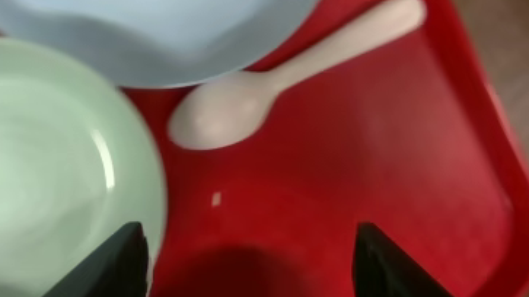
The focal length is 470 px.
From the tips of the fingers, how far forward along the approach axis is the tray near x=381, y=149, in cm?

15.3 centimeters

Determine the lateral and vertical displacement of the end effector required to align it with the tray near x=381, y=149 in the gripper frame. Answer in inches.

right by 2.9 inches, down by 3.2 inches

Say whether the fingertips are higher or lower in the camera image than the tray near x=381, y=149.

lower

